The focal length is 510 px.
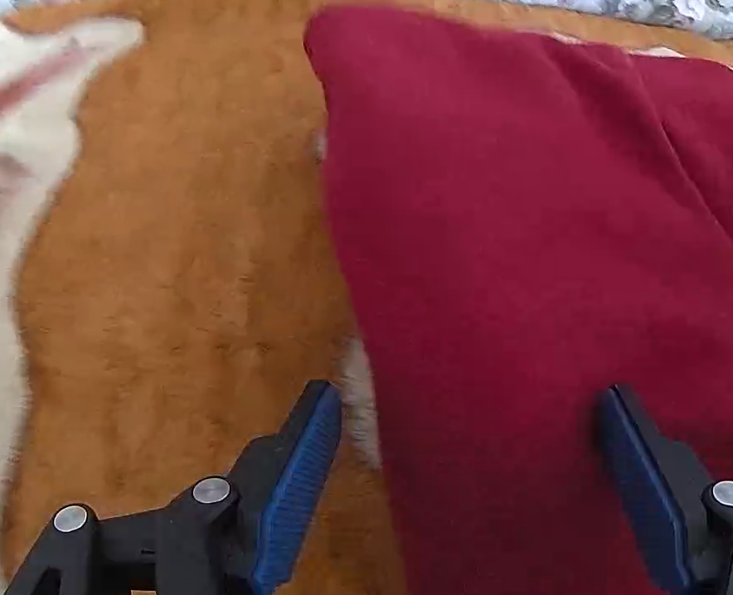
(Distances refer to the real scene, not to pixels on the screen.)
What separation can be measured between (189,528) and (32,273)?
0.546ft

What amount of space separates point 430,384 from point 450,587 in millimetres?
54

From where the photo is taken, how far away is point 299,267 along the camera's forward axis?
0.20 meters

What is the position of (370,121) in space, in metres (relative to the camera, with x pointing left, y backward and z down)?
(0.000, -0.154, -0.055)

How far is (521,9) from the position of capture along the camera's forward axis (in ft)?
1.09

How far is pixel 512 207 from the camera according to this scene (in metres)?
0.14

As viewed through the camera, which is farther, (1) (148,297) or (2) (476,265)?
(1) (148,297)

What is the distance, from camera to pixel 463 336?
0.12m

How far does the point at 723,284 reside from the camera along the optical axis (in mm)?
131

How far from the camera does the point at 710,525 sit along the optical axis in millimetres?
63

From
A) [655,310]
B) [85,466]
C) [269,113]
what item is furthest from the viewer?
[269,113]

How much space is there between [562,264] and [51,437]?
18.3 cm

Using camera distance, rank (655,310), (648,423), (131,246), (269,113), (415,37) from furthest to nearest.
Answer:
(269,113) → (131,246) → (415,37) → (655,310) → (648,423)

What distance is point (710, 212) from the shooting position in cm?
14.6

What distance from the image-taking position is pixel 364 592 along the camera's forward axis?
0.475ft

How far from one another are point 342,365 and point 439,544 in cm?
7.8

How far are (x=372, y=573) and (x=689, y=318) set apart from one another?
0.13m

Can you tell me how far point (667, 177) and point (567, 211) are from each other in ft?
0.16

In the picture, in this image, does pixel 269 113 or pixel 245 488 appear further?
pixel 269 113

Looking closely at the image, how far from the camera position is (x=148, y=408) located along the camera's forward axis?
6.64 inches

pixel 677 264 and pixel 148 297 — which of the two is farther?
pixel 148 297

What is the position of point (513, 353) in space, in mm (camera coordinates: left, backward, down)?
(-35, -120, 14)

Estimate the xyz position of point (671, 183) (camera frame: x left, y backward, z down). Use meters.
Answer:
(-0.103, -0.149, -0.039)
